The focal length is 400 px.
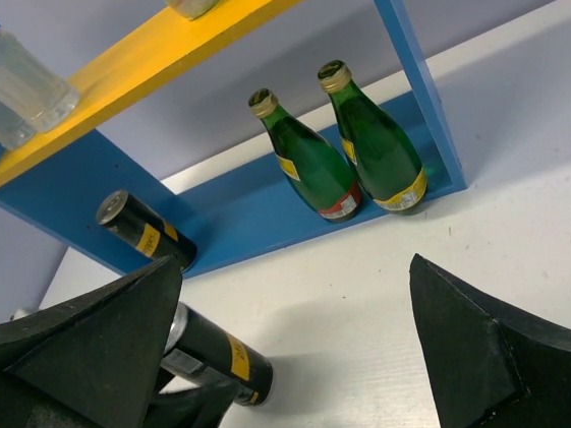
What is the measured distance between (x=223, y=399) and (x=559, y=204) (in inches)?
13.98

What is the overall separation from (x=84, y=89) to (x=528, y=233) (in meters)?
0.50

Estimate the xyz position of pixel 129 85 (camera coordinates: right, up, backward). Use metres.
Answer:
(-0.144, 0.119, -0.379)

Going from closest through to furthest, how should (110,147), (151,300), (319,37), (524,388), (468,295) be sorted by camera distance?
(524,388), (468,295), (151,300), (319,37), (110,147)

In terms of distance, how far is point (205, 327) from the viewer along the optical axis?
1.216 ft

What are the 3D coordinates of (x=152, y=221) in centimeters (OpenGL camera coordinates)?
(-18.2, -1.0, -55.9)

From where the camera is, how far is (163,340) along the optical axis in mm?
135

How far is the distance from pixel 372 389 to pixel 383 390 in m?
0.01

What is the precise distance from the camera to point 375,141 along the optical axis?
1.244 ft

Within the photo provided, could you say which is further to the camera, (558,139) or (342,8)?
(342,8)

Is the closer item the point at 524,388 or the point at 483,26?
the point at 524,388

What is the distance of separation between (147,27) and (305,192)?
0.27 meters

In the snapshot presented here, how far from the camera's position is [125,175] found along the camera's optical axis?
0.69 meters

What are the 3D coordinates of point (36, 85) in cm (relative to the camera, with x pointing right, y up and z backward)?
(-25.8, 13.3, -42.7)

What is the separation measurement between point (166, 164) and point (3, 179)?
0.39 m

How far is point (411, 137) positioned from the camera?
51.1 cm

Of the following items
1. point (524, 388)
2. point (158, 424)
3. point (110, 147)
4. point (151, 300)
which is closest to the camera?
point (524, 388)

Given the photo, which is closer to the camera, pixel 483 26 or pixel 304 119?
pixel 483 26

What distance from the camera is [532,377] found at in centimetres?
6.3

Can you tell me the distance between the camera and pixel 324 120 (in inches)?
26.12

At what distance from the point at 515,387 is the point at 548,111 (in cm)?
46.9

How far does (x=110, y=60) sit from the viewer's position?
0.50 m

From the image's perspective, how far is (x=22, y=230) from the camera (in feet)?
2.94
